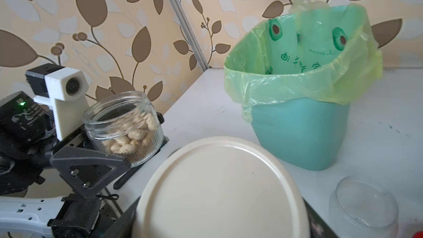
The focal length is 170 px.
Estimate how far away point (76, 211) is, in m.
0.387
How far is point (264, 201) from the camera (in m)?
0.083
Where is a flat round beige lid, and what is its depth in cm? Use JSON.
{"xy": [220, 201], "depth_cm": 8.6}
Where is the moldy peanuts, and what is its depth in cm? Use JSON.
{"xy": [131, 135], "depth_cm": 19.8}
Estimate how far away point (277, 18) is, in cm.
39.4
